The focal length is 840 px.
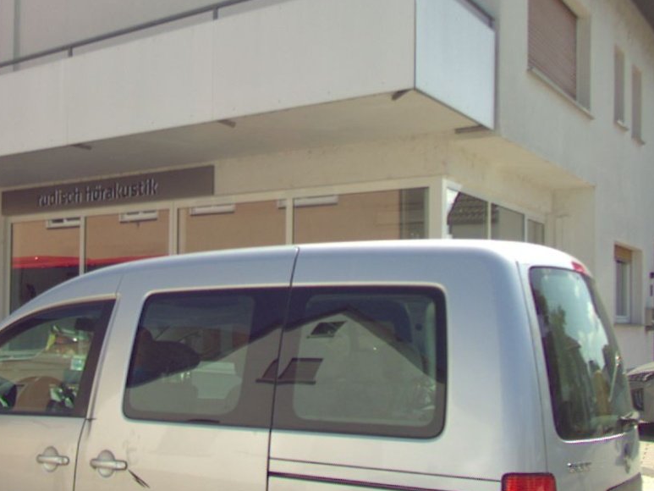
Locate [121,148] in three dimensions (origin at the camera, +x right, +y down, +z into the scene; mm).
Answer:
(-2588, -1213, 10490)

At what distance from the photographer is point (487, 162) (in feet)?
37.4

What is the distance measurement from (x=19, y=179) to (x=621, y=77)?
1021 centimetres

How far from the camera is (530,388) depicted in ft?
9.03

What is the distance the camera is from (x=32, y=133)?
10.3 metres

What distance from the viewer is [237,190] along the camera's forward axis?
452 inches

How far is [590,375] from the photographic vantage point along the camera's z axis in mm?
2813

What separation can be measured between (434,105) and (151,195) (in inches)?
194

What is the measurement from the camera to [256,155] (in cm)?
1134

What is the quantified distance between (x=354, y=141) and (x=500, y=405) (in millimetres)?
6967

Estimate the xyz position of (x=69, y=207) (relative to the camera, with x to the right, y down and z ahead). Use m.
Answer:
(-4.00, -0.60, 12.83)

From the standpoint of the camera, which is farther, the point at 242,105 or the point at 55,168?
the point at 55,168

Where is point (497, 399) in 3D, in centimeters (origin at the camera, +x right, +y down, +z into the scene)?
(74, 68, 407)

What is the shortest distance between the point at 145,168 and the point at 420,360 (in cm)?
874

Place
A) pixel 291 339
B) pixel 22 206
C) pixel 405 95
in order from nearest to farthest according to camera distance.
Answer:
pixel 291 339 → pixel 405 95 → pixel 22 206

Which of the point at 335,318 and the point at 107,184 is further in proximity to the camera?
the point at 107,184

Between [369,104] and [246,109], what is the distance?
1217 millimetres

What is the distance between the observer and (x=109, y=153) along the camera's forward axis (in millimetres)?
10825

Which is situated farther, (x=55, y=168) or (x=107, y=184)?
(x=107, y=184)

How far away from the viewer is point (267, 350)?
167 inches

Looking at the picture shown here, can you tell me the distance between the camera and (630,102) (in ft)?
53.1

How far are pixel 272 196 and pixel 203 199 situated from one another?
3.68ft

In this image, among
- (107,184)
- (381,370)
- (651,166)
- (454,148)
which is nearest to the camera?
(381,370)
